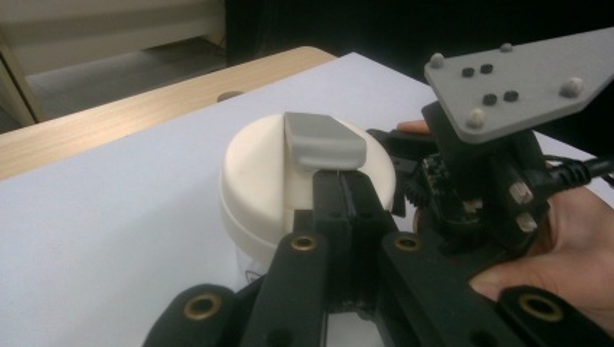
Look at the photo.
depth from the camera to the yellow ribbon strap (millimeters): not found
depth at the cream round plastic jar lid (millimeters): 119
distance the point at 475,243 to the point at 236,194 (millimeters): 101
